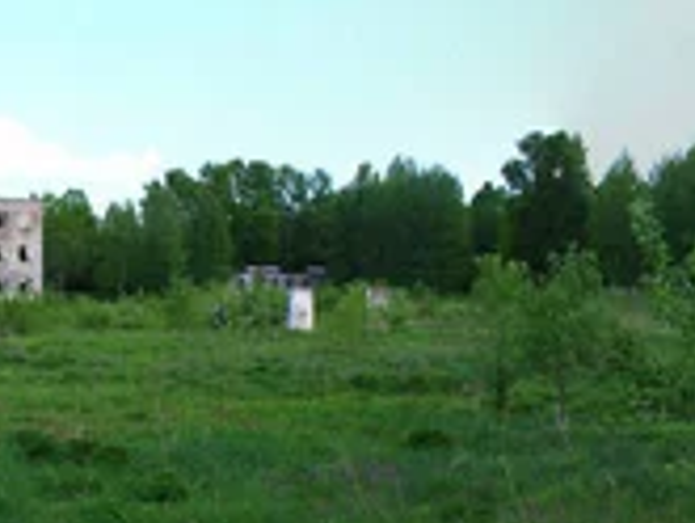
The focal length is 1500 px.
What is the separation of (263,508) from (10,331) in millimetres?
35034

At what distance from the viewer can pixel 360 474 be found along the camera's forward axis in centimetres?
1435

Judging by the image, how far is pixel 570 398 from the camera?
21.5m

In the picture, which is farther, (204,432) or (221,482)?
(204,432)

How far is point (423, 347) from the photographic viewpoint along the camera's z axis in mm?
34519

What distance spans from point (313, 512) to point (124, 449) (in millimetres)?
3888

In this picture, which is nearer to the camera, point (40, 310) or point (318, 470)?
point (318, 470)

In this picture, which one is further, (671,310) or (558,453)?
(558,453)

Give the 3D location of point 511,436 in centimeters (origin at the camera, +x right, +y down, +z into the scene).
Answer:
(184, 200, 1746)

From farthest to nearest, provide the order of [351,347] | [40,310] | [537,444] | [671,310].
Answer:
[40,310] → [351,347] → [537,444] → [671,310]

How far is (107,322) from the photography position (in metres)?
51.6

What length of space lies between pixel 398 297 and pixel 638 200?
5989 cm

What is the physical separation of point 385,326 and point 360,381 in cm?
2188

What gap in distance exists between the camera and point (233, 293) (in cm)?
5543

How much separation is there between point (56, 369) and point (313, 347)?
7.65m

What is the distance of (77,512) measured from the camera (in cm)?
1234

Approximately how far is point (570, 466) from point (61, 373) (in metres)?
14.4

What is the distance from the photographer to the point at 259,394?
23.1m

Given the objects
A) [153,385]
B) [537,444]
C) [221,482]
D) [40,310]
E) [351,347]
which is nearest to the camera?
[221,482]

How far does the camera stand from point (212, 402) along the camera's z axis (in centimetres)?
2166

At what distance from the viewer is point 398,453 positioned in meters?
16.0

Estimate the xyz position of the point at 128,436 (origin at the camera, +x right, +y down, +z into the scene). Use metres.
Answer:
(-2.54, 2.02, 17.19)

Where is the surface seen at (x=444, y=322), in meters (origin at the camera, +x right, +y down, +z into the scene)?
(3.19, 2.07, 51.52)
